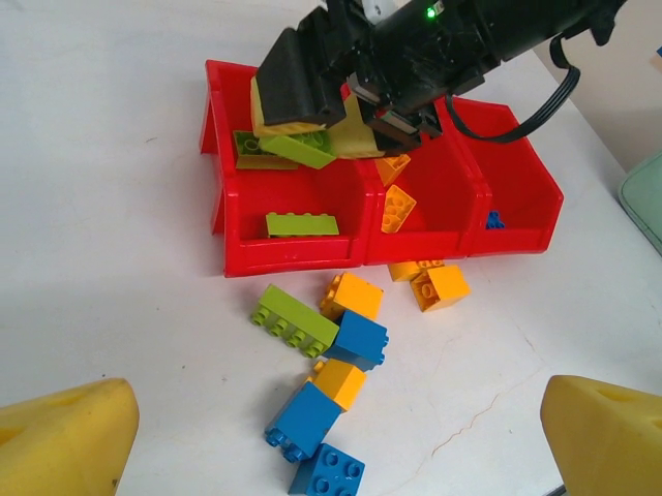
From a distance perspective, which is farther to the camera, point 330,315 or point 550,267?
point 550,267

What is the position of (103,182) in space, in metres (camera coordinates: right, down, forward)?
(-0.188, -0.054, 0.334)

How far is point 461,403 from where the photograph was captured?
0.354m

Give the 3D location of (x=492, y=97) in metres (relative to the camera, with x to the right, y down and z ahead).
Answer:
(0.263, -0.244, 0.658)

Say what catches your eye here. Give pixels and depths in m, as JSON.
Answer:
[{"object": "held green lego", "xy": [302, 148], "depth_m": 0.294}, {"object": "tray", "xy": [301, 255], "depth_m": 0.324}]

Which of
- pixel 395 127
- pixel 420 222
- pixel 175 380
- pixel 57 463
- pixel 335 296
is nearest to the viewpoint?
pixel 57 463

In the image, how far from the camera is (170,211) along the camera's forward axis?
1.127 ft

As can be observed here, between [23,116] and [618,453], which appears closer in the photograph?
[618,453]

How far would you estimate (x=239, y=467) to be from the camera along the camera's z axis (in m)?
0.269

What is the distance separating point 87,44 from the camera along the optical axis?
0.400 m

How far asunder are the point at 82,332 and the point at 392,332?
24.3 cm

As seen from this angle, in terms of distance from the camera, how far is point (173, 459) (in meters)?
0.257

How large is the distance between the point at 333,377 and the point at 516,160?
13.60 inches

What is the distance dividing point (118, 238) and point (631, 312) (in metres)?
0.585

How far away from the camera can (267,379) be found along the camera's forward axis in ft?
0.997

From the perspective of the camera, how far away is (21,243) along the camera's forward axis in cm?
28.8

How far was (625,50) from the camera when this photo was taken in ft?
2.430

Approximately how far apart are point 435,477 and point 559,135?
598mm
